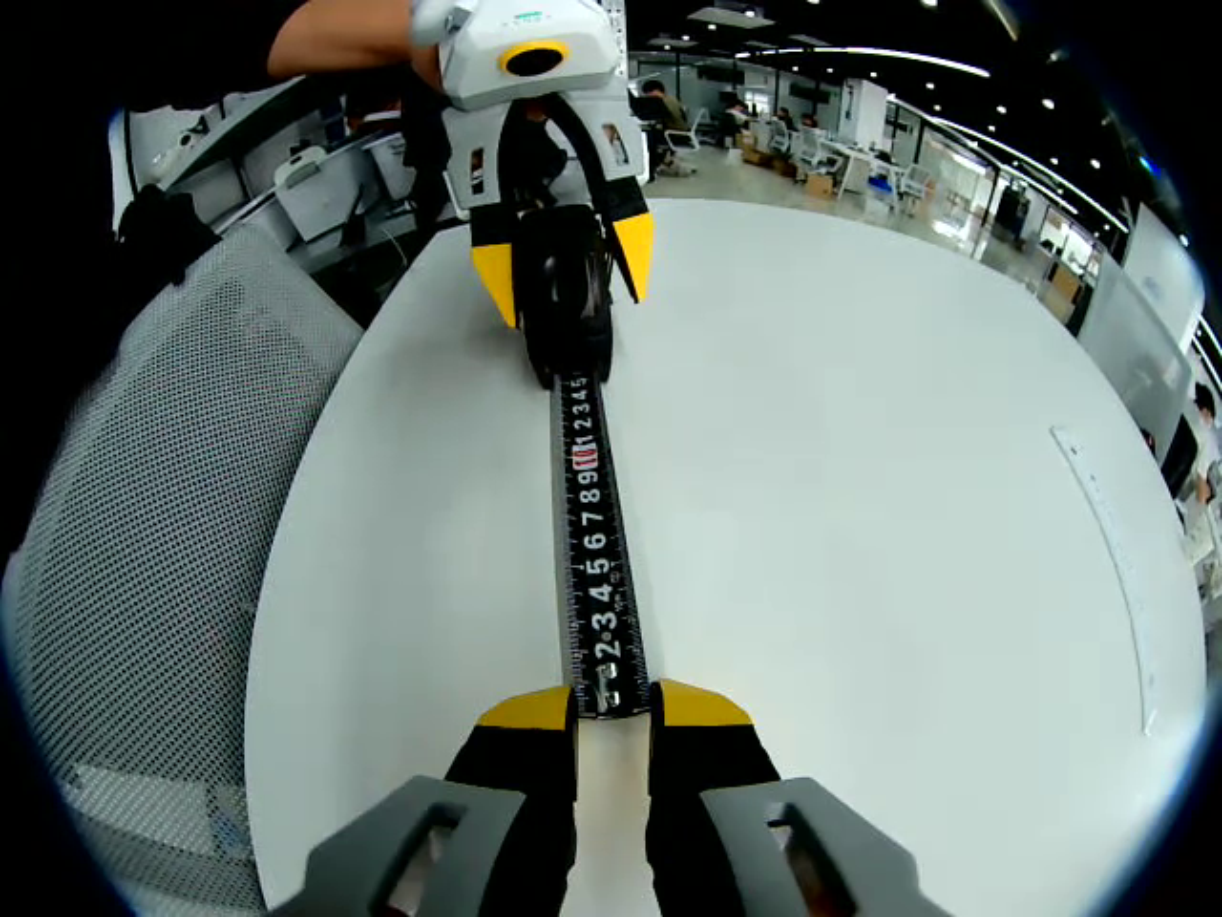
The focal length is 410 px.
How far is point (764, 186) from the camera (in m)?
2.752
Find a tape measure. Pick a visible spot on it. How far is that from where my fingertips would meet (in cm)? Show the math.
Where the fingertips would meet: pixel (628, 671), depth ≈ 12.5 cm
Tape measure: pixel (608, 677), depth ≈ 11.7 cm
Ahead = object depth - fingertip depth = 11.7 - 12.5 = -0.8 cm
Right of the fingertips ≈ -0.7 cm
Down from the fingertips ≈ -0.2 cm
Distance = √(ahead² + right² + down²) = √((-0.8)² + (-0.7)² + (-0.2)²) = 1.1 cm
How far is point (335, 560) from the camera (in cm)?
15.5
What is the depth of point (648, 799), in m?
0.102
